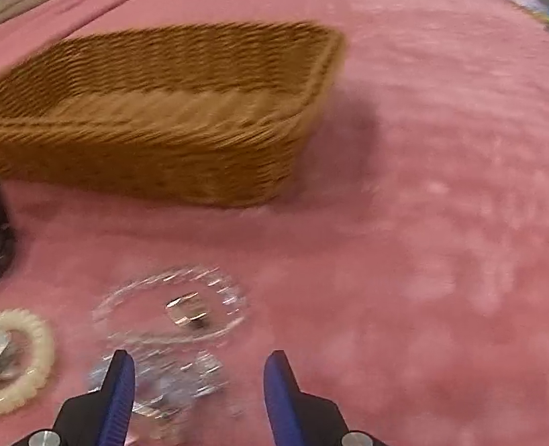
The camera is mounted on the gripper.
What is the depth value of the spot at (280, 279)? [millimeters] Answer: 185 mm
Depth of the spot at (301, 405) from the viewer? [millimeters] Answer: 93 mm
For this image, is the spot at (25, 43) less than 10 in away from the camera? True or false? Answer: false
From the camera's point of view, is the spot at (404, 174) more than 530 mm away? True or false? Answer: false
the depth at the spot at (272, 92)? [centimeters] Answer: 31.8 cm
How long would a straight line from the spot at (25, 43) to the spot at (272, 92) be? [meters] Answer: 0.513 m
